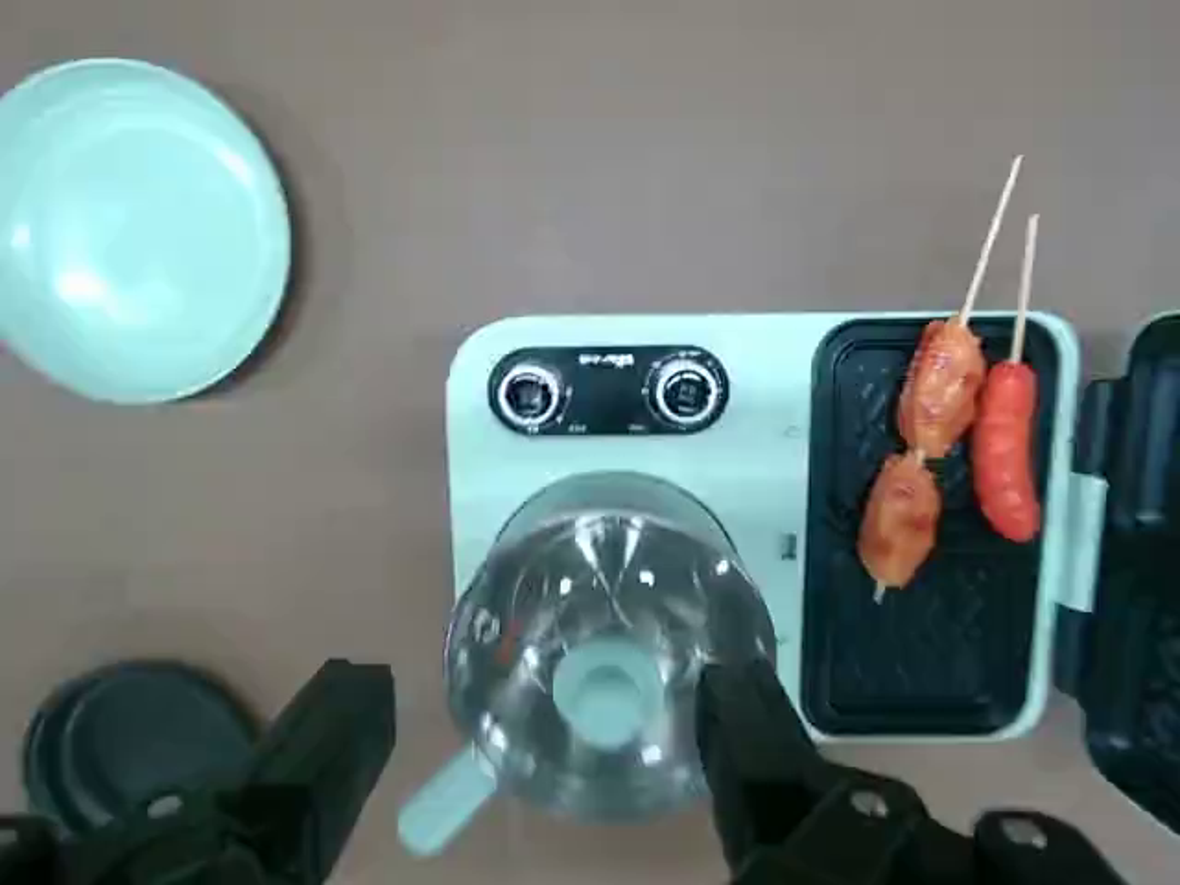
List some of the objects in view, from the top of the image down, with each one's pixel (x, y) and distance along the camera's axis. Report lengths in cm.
- mint green plate: [146, 238], 43.6 cm
- chicken wing skewer: [944, 377], 37.4 cm
- red sausage skewer: [1003, 483], 38.2 cm

